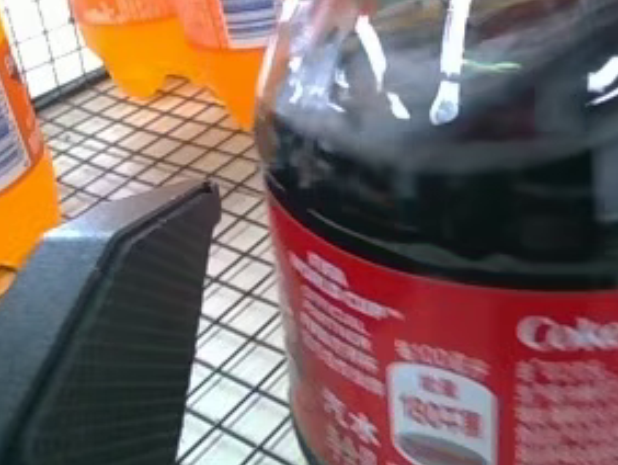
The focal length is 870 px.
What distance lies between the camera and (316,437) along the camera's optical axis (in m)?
0.094

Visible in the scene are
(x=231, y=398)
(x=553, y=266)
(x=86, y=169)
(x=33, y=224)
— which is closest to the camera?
(x=553, y=266)

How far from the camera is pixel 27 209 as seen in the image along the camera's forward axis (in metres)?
0.255

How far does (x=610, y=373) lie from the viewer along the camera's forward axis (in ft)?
0.241

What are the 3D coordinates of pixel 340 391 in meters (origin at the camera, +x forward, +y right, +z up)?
(0.084, 0.003, -0.015)

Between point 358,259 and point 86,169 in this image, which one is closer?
point 358,259

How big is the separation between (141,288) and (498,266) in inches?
1.27

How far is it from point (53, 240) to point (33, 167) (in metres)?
0.184

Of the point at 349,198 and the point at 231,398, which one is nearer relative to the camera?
the point at 349,198

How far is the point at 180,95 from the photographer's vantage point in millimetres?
354

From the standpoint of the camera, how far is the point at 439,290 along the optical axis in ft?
0.226

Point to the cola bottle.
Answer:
(551, 82)

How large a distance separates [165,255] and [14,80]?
17.7cm

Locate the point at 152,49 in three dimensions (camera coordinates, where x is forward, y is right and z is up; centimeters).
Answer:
(33.7, -5.9, 7.1)

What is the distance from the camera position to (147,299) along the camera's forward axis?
81 millimetres

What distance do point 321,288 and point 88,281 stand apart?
2.0cm

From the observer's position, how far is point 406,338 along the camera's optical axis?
0.073 meters

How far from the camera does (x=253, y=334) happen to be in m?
0.232
